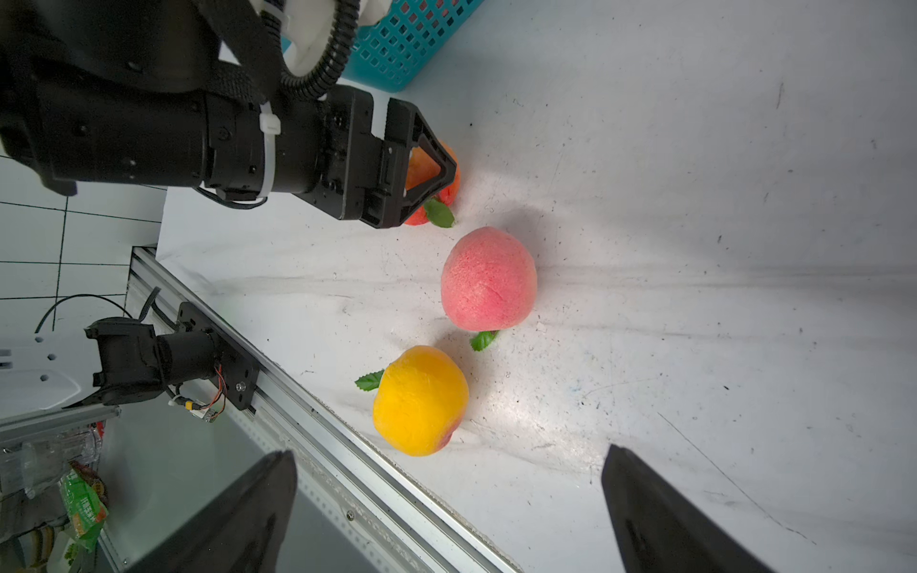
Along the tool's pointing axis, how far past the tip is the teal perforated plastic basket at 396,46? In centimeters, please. The teal perforated plastic basket at 396,46 is 25.1cm ahead.
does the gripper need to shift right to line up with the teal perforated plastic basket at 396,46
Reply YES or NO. NO
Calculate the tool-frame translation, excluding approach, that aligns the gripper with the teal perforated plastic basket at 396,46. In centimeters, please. It's 4.3cm to the left and 13.4cm up in the gripper's frame.
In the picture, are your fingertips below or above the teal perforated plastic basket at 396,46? In the picture, the fingertips are below the teal perforated plastic basket at 396,46.
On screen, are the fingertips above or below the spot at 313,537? The fingertips appear above the spot at 313,537 in the shot.
